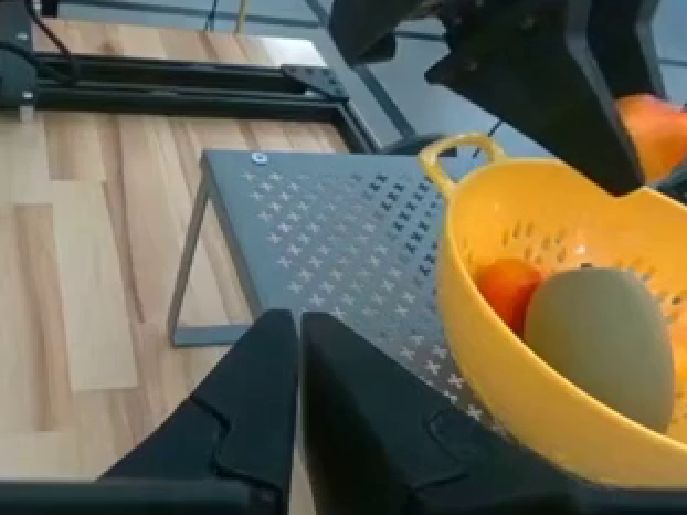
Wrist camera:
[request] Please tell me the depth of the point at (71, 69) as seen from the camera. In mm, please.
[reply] 649 mm or so.
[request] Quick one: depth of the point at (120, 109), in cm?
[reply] Around 64.8 cm.
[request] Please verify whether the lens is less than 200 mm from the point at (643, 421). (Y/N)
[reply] N
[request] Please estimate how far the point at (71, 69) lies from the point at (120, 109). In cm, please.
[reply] roughly 6.4 cm
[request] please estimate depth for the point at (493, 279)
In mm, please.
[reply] About 320 mm.
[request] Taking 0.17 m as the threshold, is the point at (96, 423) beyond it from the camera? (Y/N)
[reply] Y
